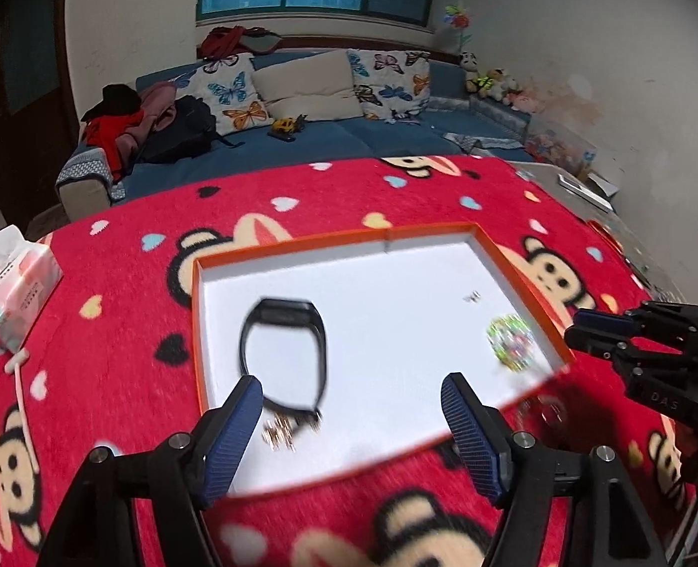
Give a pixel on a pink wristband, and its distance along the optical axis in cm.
not in view
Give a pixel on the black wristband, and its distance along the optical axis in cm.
x=323, y=343, 23.0 cm
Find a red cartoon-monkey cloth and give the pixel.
x=101, y=348
